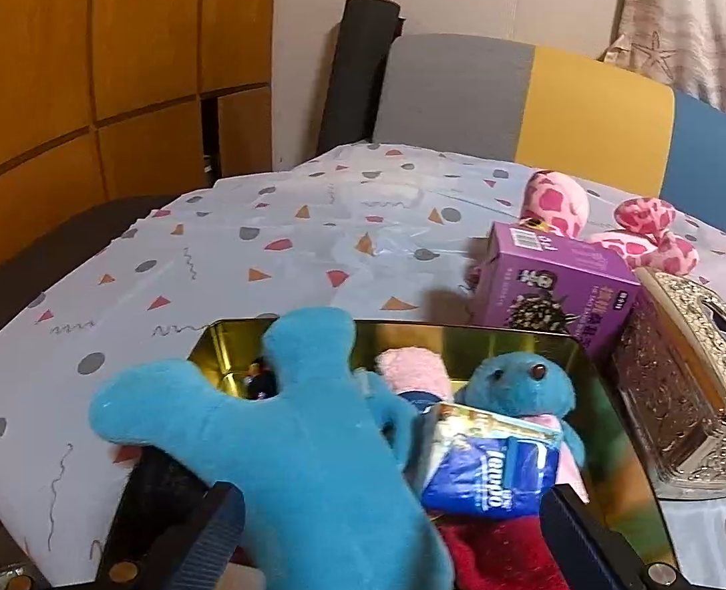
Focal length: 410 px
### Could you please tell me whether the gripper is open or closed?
The gripper is open, with its two fingers spread well apart.

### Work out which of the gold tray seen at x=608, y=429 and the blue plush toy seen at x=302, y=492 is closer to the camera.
The blue plush toy is closer to the camera.

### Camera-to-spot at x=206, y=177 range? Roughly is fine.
The camera is 120 centimetres from the spot at x=206, y=177.

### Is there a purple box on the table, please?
Yes, there is a purple box on the table.

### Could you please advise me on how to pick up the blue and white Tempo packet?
Please grip it gently by its sides, as the soft packet could be crushed if squeezed hard.

